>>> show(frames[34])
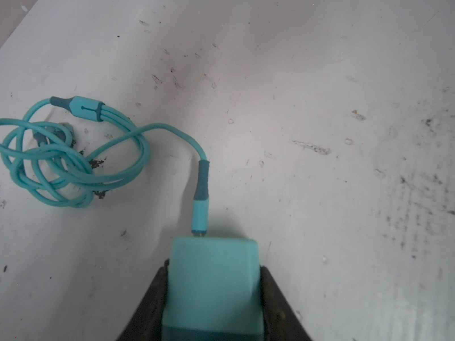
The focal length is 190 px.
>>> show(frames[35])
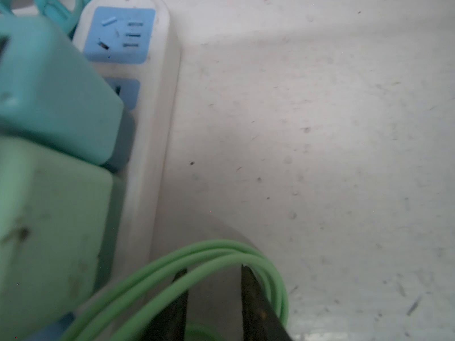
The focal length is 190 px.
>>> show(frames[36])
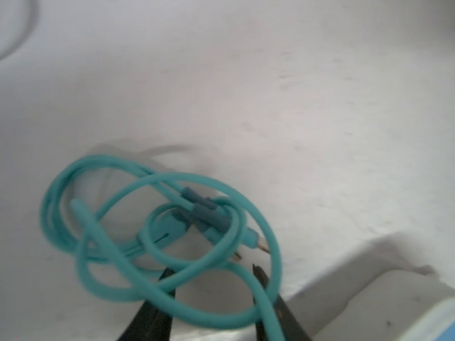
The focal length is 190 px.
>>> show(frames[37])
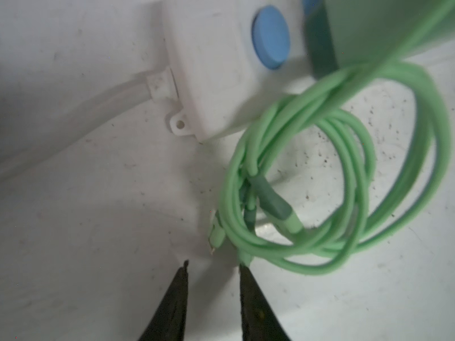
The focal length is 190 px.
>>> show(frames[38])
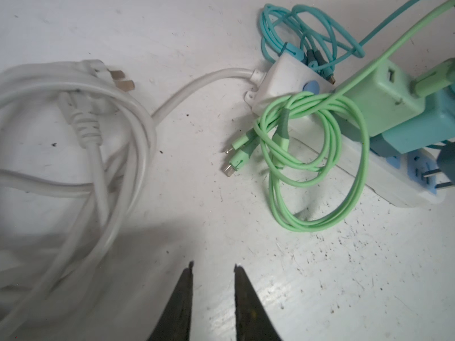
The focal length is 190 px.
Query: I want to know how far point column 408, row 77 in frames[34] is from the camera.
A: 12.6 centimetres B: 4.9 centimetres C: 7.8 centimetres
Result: A: 12.6 centimetres
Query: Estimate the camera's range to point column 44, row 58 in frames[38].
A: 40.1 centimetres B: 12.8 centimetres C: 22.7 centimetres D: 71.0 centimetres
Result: B: 12.8 centimetres
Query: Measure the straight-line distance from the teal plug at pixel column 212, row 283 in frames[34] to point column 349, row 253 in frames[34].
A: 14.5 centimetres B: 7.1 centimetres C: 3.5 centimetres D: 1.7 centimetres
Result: B: 7.1 centimetres
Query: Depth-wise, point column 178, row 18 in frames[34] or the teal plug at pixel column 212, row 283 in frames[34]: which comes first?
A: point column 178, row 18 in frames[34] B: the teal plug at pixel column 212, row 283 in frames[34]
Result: B: the teal plug at pixel column 212, row 283 in frames[34]
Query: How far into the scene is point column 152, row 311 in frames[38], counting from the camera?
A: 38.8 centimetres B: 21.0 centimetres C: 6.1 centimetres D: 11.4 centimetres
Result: D: 11.4 centimetres
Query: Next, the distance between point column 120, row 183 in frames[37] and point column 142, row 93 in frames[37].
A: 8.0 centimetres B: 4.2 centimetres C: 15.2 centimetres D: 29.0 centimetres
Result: B: 4.2 centimetres
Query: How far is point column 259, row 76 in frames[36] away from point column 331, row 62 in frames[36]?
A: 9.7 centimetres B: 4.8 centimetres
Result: B: 4.8 centimetres
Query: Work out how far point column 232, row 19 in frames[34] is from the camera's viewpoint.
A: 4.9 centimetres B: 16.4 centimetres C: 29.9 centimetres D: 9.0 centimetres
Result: B: 16.4 centimetres
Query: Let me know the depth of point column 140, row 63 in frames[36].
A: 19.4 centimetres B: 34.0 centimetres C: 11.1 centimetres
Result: C: 11.1 centimetres
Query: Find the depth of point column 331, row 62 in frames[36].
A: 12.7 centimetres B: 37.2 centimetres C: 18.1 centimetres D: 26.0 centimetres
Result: A: 12.7 centimetres
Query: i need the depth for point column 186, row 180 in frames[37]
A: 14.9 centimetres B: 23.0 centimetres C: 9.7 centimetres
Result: C: 9.7 centimetres
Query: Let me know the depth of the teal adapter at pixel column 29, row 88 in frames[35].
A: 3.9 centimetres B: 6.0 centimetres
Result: A: 3.9 centimetres
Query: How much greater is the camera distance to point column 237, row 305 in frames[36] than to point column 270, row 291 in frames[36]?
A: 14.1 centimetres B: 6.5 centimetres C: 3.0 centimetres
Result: C: 3.0 centimetres
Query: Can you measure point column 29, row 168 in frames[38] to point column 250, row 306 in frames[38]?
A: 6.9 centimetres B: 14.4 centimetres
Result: B: 14.4 centimetres
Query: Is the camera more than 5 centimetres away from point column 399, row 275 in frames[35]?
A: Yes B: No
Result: A: Yes
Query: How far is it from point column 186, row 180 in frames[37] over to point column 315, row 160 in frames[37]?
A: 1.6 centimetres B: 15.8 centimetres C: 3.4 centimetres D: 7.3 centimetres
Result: D: 7.3 centimetres
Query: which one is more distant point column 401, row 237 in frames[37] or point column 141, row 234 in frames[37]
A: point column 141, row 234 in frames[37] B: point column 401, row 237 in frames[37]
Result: B: point column 401, row 237 in frames[37]
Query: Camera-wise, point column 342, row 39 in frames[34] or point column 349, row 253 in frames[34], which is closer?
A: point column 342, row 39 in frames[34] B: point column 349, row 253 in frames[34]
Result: B: point column 349, row 253 in frames[34]
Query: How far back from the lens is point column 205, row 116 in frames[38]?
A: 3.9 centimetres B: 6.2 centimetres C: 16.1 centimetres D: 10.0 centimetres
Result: C: 16.1 centimetres
